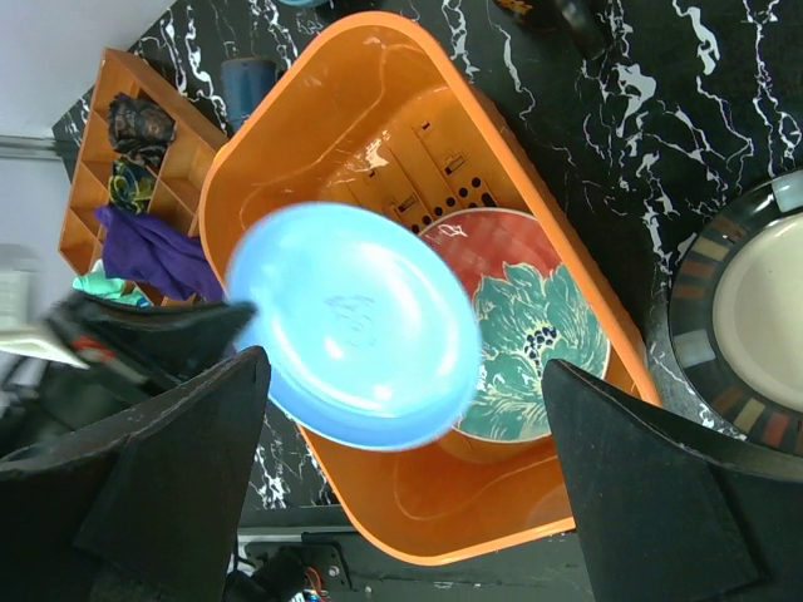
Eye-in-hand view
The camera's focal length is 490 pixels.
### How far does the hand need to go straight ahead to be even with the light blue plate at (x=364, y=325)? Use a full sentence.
For the fingertips to be even with the light blue plate at (x=364, y=325), the arm must advance 14.7 centimeters.

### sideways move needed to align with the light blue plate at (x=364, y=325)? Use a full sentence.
The lateral move that lines the hand up with the light blue plate at (x=364, y=325) is 2.9 centimeters left.

